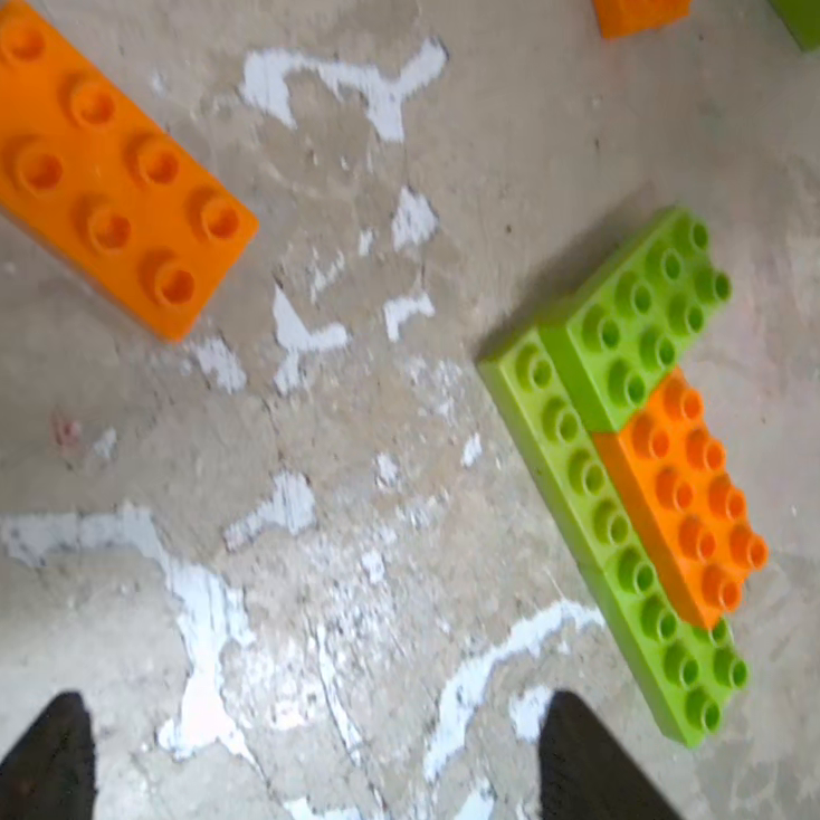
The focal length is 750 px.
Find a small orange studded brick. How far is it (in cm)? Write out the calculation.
Position in the image: (664, 460)
Endpoints: (641, 410), (737, 608)
Span in pixels = √((737 − 641)² + (608 − 410)²) = 220 px
Actual span ≈ 6.3 cm
Distance from the camera = focal length × actual span / span in pixels = 750 × 6.3 / 220 = 21.5 cm
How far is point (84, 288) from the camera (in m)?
0.155
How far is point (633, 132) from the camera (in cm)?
23.8
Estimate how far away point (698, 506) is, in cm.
21.4
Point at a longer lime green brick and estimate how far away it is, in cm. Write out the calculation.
Position in the image: (686, 666)
Endpoints: (517, 335), (719, 726)
Span in pixels = √((719 − 517)² + (726 − 335)²) = 440 px
Actual span ≈ 12.8 cm
Distance from the camera = focal length × actual span / span in pixels = 750 × 12.8 / 440 = 21.8 cm
